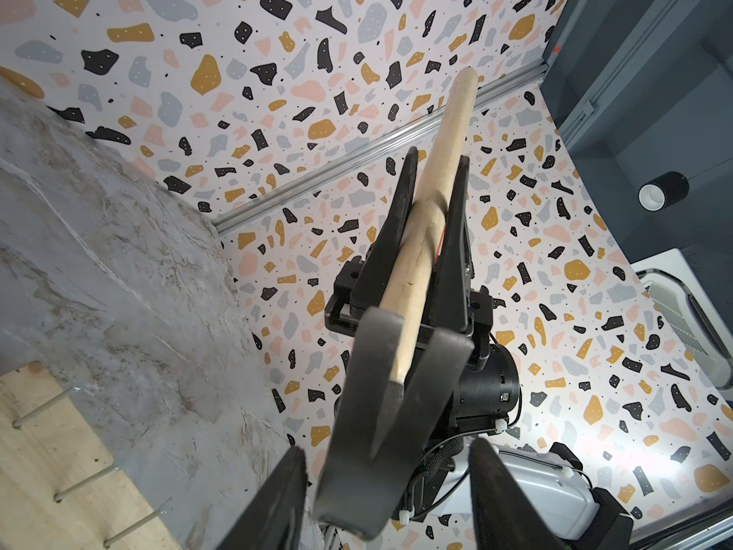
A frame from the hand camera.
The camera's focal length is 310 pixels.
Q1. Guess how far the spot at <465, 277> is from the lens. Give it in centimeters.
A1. 17.5

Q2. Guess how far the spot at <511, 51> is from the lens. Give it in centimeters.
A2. 73.4

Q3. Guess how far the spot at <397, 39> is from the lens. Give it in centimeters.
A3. 57.7

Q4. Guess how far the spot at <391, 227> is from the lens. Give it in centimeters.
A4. 16.2

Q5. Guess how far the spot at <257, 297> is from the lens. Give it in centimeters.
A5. 78.9

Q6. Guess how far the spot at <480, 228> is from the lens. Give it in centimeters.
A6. 80.4

